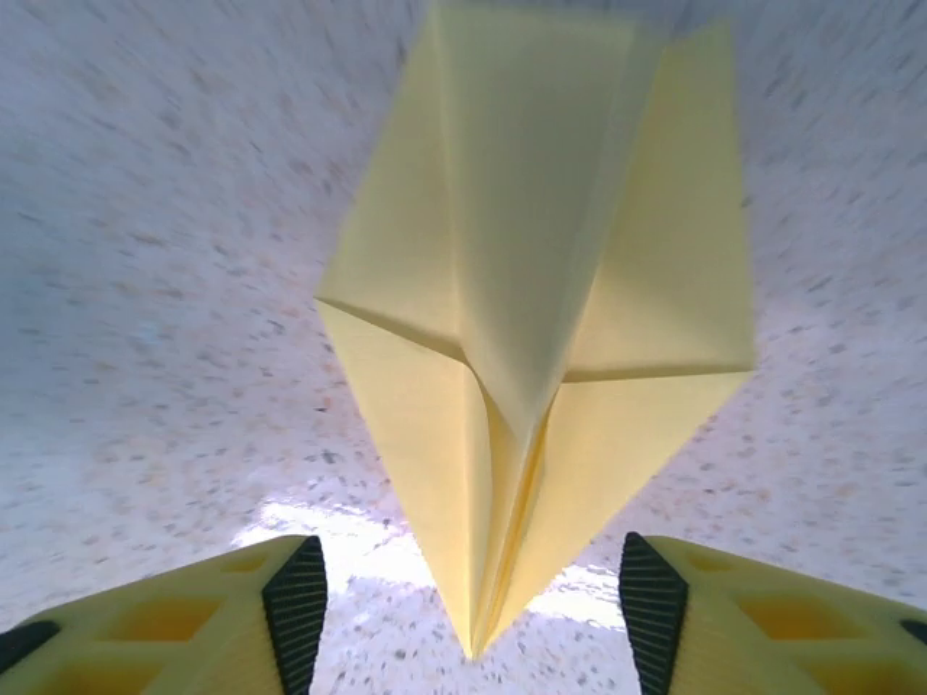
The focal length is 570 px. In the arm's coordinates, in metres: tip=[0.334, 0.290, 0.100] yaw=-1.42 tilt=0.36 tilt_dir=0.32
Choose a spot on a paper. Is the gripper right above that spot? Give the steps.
Paper: at (474, 362)
Where the gripper would land: (489, 447)
Error right in the image ≈ -0.004 m
Error up in the image ≈ 0.024 m
Image right, in the arm's axes = (cos(yaw), sin(yaw)) = (cos(-1.42), sin(-1.42)) = (0.150, -0.989)
Image up, in the arm's axes = (-sin(yaw), cos(yaw)) = (0.989, 0.150)
Move = error right × image right + error up × image up = -0.004 × (0.150, -0.989) + 0.024 × (0.989, 0.150) = (0.023, 0.008) m
Goal = tip + move = (0.334, 0.290) + (0.023, 0.008) = (0.357, 0.298) m
Length of the move = √(0.023² + 0.008²) = 0.024 m
Lined up (within 0.02 m)? 0.024 ≥ 0.02, so no
